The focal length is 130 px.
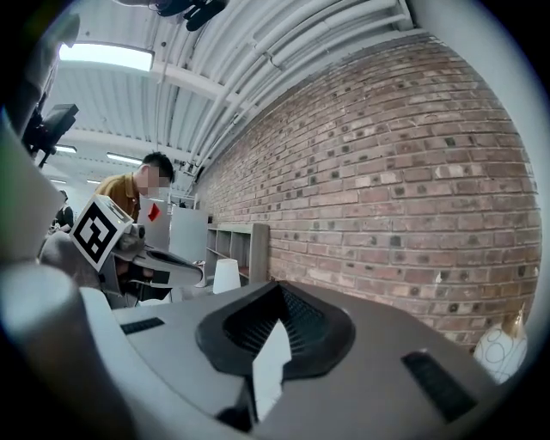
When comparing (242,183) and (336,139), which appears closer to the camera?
(336,139)

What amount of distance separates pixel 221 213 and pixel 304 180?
119.0cm

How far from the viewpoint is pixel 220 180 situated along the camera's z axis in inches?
66.56

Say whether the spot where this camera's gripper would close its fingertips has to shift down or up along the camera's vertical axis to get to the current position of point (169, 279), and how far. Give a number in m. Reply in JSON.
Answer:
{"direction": "down", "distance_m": 0.028}

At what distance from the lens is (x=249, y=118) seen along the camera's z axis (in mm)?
1281

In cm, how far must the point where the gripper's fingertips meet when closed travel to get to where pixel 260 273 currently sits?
73.1

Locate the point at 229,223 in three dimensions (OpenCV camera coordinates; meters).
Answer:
(-0.502, 0.021, 1.299)

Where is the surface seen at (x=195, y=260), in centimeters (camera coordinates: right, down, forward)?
(-111.7, 53.8, 154.3)

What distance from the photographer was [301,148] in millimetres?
715

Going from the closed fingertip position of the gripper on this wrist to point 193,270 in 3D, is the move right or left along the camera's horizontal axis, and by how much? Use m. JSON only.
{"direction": "left", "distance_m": 0.124}

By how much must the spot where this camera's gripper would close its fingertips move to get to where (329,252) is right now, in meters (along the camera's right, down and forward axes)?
(0.234, 0.086, 0.440)

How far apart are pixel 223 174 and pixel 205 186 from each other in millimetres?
1001

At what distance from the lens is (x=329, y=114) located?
1.918 feet

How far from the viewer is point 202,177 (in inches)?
109.18

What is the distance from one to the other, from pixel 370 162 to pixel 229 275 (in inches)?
33.42

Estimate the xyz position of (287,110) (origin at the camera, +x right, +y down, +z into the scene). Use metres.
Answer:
(0.072, -0.872, 0.841)

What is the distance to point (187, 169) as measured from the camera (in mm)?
2435

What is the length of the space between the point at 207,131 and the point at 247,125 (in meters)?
0.825

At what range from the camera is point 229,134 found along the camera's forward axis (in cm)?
157.1

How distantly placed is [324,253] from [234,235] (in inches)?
25.39

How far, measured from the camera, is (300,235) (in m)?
0.668

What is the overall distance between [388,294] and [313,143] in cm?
79.9

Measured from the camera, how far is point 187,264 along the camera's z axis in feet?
0.605

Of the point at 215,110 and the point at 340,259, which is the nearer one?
the point at 340,259

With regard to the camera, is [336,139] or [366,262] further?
[336,139]

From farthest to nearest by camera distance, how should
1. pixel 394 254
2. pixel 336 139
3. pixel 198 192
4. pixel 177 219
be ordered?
pixel 198 192 > pixel 177 219 > pixel 336 139 > pixel 394 254

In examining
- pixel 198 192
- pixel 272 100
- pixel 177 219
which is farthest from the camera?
pixel 198 192
